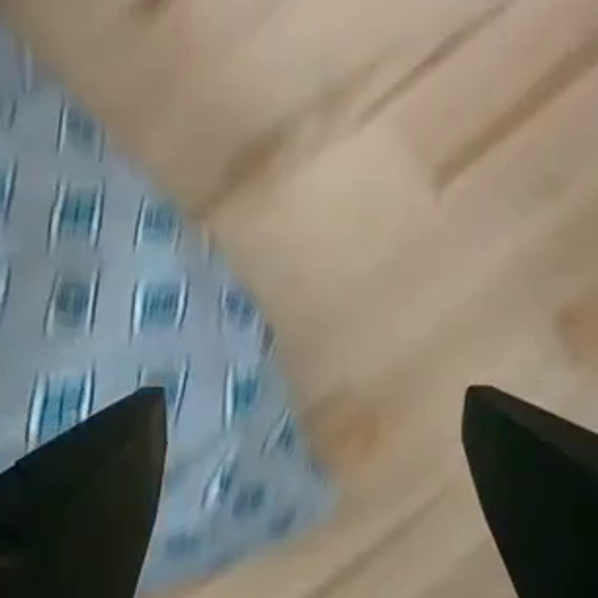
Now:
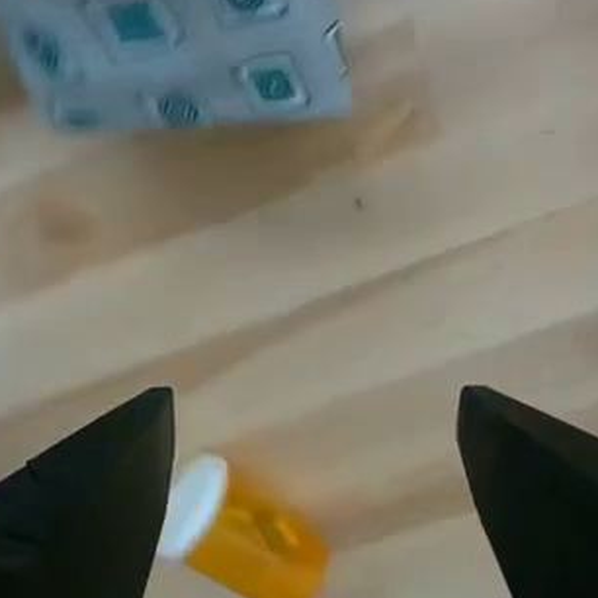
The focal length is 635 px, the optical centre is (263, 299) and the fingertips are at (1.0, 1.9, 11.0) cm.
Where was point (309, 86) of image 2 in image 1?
[287, 501]
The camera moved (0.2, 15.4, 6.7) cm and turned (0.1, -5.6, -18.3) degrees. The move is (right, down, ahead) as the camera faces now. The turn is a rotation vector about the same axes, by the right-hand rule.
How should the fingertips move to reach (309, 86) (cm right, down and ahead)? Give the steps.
Match in image 1: (287, 501)
Lens distortion: small
With the camera's turn undone = (287, 501) rotated by (-0.1, 5.6, 18.3) degrees = (283, 510)
Shift in y = 510 - 86 = 424 px
Pixels from centre = 510 - 299 = 211 px
Depth = (focal length * move down - pixels from centre * move ahead) / shift = (635 * 15.4 - 211 * 6.7) / 424 = (9779 - 1413.7) / 424 = 8365.3 / 424 = 19.7 cm
Right of the camera = (x - centre x) * depth / focal length = (309 - 263) * 19.7 / 635 = 1.4 cm
Down from the camera = (y - centre y) * depth / focal length = (86 - 299) * 19.7 / 635 = -6.6 cm
From the fingertips = (right, down, depth) - fingertips = (1.4, -6.6, 19.7) - (1.0, 1.9, 11.0) = (0.4, -8.5, 8.7) cm
Between the fingers? no
